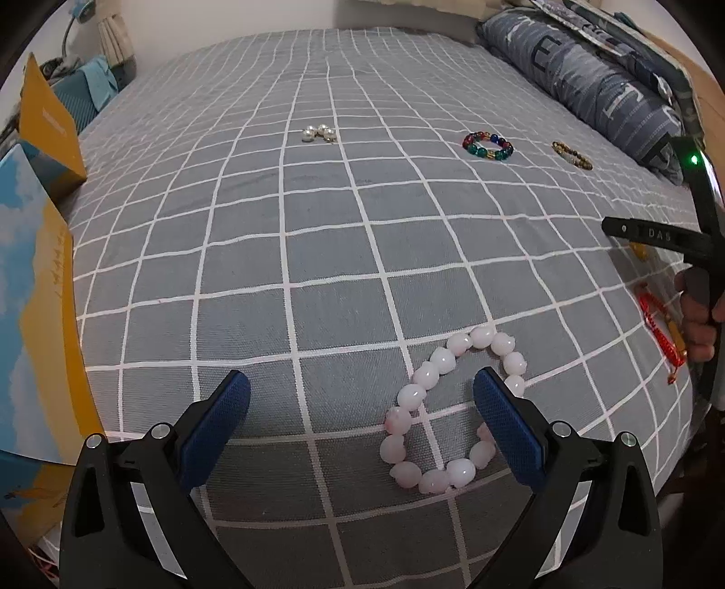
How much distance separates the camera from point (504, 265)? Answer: Depth: 15.0cm.
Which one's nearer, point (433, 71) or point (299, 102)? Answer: Point (299, 102) is in front.
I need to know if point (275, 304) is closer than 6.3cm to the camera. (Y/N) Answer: N.
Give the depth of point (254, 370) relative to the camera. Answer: About 11.2cm from the camera.
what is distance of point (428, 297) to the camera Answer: I'd say 13.7cm.
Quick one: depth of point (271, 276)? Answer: Its depth is about 13.8cm.
